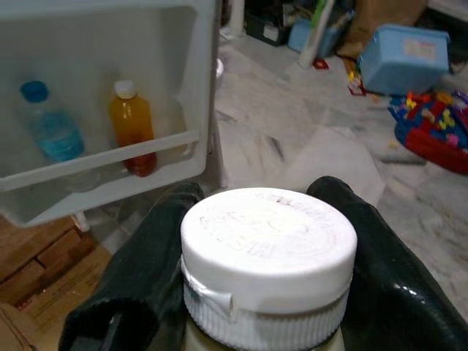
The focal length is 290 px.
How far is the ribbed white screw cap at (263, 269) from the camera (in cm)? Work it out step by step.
Physical span ≈ 3.4 cm
Edges: (181, 269), (352, 269)
Apparent span = 352 - 181 = 171 px
Distance from the camera = focal length · physical span / apparent span = 290 · 3.4 / 171 = 5.8 cm
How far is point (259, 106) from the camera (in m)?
1.162
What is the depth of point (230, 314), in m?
0.056
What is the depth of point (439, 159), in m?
1.081
